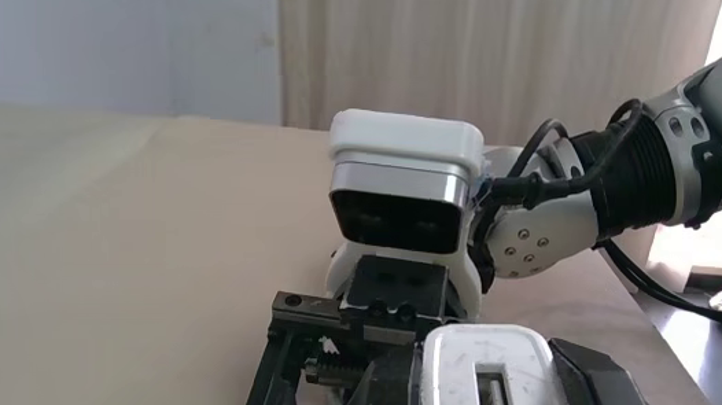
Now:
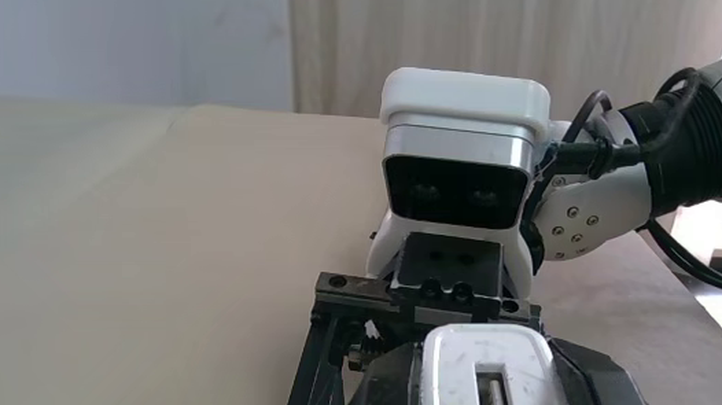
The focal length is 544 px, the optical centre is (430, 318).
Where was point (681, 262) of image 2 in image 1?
[636, 280]
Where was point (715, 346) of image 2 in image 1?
[665, 366]
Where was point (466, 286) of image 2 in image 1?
[409, 306]
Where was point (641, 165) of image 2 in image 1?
[587, 192]
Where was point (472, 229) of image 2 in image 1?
[422, 253]
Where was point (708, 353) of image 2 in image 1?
[655, 371]
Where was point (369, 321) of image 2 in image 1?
[324, 337]
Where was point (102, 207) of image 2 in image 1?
[78, 218]
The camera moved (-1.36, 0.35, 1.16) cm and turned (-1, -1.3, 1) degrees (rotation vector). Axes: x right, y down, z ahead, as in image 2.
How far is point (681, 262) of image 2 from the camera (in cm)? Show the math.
In image 1: (636, 280)
Lens distortion: small
Corrected for the turn = (636, 280) rotated by (1, 1.3, -1) degrees = (650, 266)
Shift in x = 650 − 681 = -31 px
Pixels from centre = 650 − 430 = 220 px
Depth = (focal length × move right − pixels from centre × move ahead) / shift = (544 × (-1.36) − 220 × 1.16) / (-31) = (-739.84 − 255.2) / (-31) = -995.04 / (-31) = 32.1 cm
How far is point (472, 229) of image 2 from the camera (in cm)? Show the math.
In image 1: (422, 253)
Lens distortion: small
Corrected for the turn = (422, 253) rotated by (1, 1.3, -1) degrees = (433, 243)
Shift in x = 433 − 472 = -39 px
Pixels from centre = 433 − 430 = 3 px
Depth = (focal length × move right − pixels from centre × move ahead) / shift = (544 × (-1.36) − 3 × 1.16) / (-39) = (-739.84 − 3.48) / (-39) = -743.32 / (-39) = 19.1 cm
